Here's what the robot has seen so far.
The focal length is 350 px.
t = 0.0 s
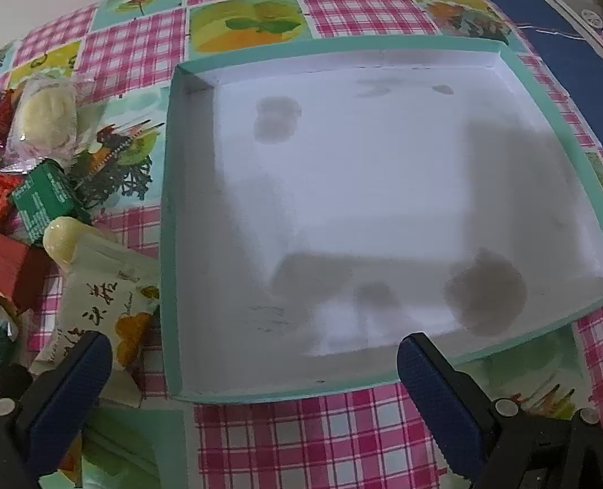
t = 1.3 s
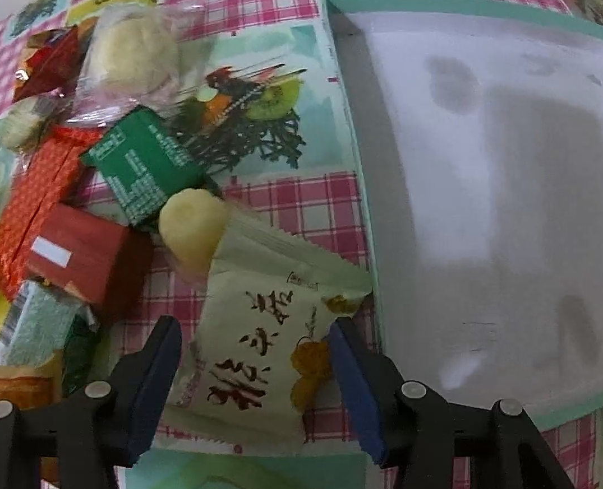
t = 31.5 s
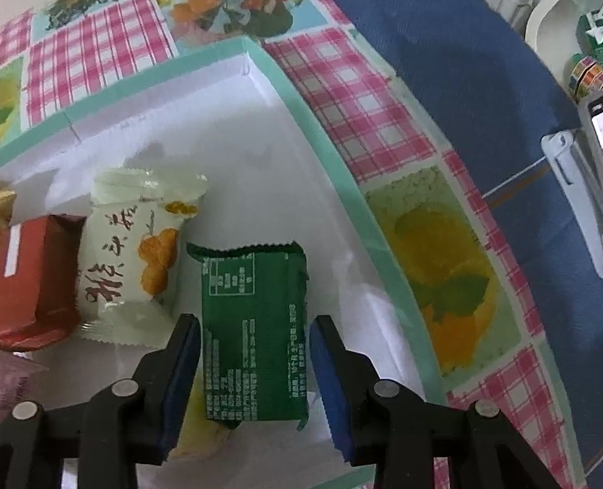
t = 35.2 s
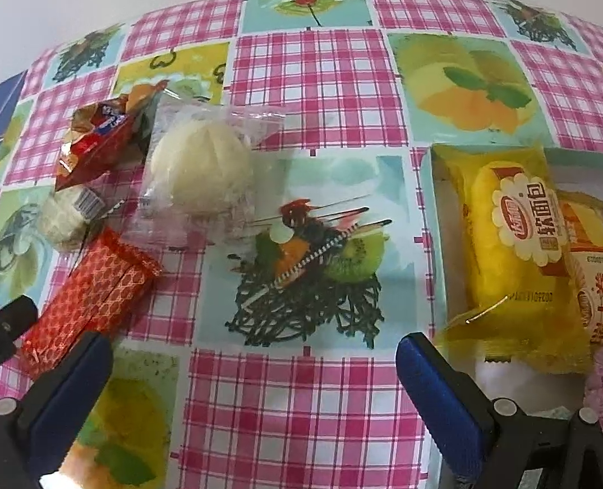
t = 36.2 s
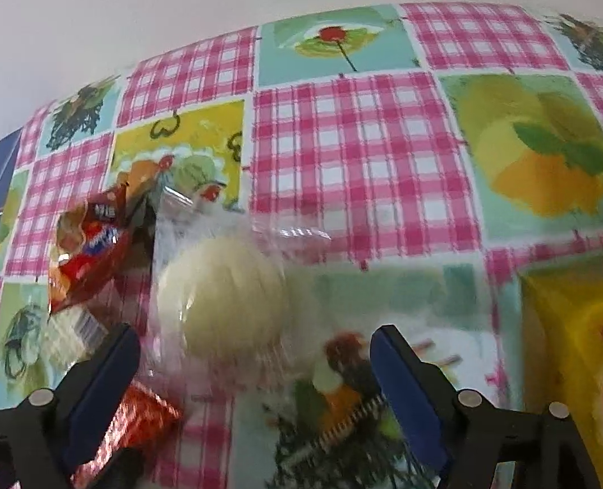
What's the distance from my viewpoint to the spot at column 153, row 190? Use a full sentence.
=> The spot at column 153, row 190 sits 0.213 m from the camera.
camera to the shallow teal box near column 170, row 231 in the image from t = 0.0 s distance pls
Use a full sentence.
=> The image puts the shallow teal box near column 170, row 231 in the image from t = 0.0 s at a depth of 0.182 m.
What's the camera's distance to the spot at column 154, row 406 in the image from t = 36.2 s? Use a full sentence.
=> The camera sees the spot at column 154, row 406 in the image from t = 36.2 s at a depth of 0.149 m.
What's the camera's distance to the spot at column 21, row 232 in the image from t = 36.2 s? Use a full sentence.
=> Along the camera's viewing axis, the spot at column 21, row 232 in the image from t = 36.2 s is 0.241 m out.
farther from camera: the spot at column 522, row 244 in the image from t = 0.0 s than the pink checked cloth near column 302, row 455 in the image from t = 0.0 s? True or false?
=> true
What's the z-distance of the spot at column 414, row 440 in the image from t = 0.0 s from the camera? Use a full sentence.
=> The camera is separated from the spot at column 414, row 440 in the image from t = 0.0 s by 0.153 m.
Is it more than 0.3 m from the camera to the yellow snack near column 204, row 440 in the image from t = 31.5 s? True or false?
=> false
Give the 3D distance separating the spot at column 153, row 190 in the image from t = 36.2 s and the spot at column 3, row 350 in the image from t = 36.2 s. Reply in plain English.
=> Straight-line distance, the spot at column 153, row 190 in the image from t = 36.2 s to the spot at column 3, row 350 in the image from t = 36.2 s: 0.196 m.
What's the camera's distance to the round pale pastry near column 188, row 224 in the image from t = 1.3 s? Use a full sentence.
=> The distance between the lens and the round pale pastry near column 188, row 224 in the image from t = 1.3 s is 0.127 m.
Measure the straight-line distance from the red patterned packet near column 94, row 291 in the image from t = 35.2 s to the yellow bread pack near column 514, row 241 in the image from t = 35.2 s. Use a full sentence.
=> A straight line from the red patterned packet near column 94, row 291 in the image from t = 35.2 s to the yellow bread pack near column 514, row 241 in the image from t = 35.2 s would be 0.216 m long.
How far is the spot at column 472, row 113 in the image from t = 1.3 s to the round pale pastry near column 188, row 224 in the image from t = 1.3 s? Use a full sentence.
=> The estimated distance from the round pale pastry near column 188, row 224 in the image from t = 1.3 s to the spot at column 472, row 113 in the image from t = 1.3 s is 0.160 m.
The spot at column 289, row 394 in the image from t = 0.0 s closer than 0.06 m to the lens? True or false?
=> false
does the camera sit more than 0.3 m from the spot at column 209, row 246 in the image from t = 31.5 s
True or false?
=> false
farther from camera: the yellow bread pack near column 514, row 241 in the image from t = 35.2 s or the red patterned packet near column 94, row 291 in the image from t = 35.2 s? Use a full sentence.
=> Of the yellow bread pack near column 514, row 241 in the image from t = 35.2 s and the red patterned packet near column 94, row 291 in the image from t = 35.2 s, the more remote from the camera is the red patterned packet.
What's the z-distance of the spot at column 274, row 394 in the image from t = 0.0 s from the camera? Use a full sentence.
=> The distance from the camera to the spot at column 274, row 394 in the image from t = 0.0 s is 0.149 m.
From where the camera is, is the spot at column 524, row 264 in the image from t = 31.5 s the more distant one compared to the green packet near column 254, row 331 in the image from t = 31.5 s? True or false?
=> true
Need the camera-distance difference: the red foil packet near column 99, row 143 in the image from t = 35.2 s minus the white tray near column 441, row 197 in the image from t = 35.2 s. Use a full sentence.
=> The distance from the camera to the red foil packet near column 99, row 143 in the image from t = 35.2 s exceeds that to the white tray near column 441, row 197 in the image from t = 35.2 s by 0.028 m.
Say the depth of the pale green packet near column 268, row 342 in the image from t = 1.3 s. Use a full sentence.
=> Seen from the camera, the pale green packet near column 268, row 342 in the image from t = 1.3 s lies at a depth of 0.122 m.
